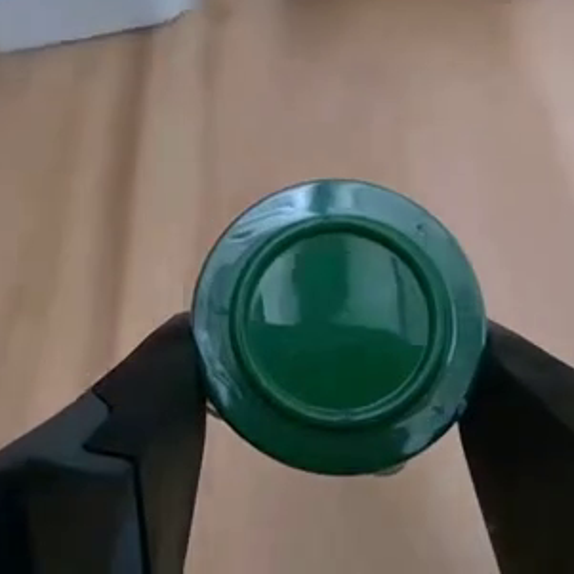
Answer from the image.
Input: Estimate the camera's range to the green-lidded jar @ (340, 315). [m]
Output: About 0.087 m.
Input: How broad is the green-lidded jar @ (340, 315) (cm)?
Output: Around 4.1 cm across.
